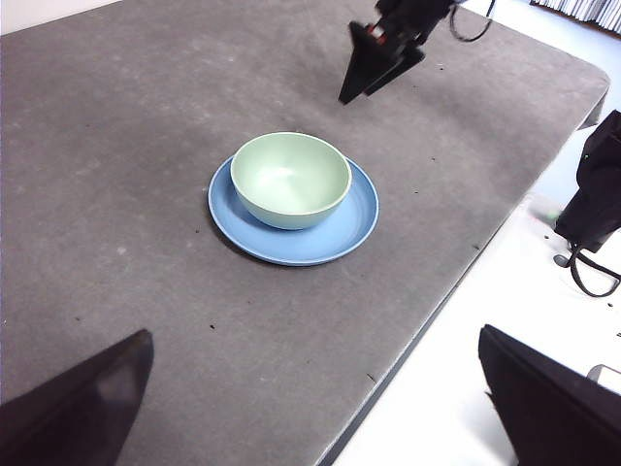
Operator: Estimate the camera's range to the blue plate located at (353, 218).
Robot: 0.530 metres
Operator: For the next grasp on the blue plate located at (353, 218), shift left or shift right?
Robot: right
